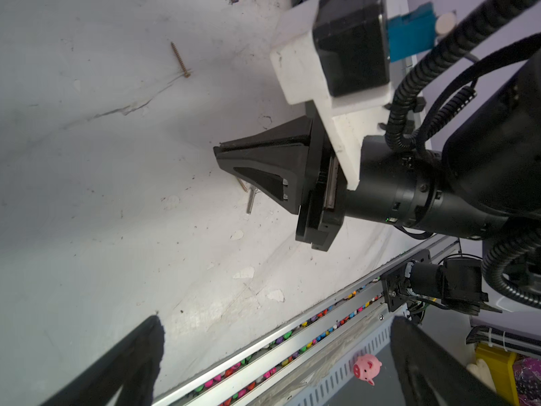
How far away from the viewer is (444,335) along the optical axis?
551 mm

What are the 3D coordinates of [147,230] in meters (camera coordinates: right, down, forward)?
(-0.124, 0.026, 0.238)

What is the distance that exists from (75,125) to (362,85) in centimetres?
24.8

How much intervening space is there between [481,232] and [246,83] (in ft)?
0.974

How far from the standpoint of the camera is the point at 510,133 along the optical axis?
0.312ft

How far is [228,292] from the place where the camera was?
0.277 m

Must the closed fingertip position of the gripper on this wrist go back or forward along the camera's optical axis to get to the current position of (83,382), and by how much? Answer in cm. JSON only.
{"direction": "back", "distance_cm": 2.9}

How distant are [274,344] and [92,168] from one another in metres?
0.285

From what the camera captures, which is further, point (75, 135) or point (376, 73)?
point (75, 135)

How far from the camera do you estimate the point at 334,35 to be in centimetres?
7.9

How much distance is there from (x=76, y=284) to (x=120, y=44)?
0.220 metres

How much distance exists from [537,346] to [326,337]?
0.614 metres

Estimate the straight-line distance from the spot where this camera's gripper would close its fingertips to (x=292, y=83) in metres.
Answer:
0.098

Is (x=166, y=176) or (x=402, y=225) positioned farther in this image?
(x=166, y=176)

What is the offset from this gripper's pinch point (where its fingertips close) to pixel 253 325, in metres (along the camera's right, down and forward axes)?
(-0.025, 0.093, 0.195)

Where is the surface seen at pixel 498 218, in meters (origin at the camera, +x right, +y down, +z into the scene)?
(0.148, 0.009, 0.142)

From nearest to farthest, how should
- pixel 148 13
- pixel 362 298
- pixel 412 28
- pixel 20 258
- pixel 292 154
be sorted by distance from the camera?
pixel 412 28 < pixel 292 154 < pixel 20 258 < pixel 148 13 < pixel 362 298

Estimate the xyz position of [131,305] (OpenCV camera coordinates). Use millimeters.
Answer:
(-133, 91, 227)

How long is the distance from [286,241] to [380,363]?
0.263 meters

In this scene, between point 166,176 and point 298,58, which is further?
point 166,176

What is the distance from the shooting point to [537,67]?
0.275 feet

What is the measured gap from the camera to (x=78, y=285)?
20.8cm

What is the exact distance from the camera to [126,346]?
0.078 m

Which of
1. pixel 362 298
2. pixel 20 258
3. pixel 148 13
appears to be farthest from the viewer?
pixel 362 298

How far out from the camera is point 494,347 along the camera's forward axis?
24.09 inches

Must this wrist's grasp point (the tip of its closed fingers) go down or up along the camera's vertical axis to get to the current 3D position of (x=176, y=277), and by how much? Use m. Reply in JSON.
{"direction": "down", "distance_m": 0.025}

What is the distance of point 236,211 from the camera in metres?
0.291
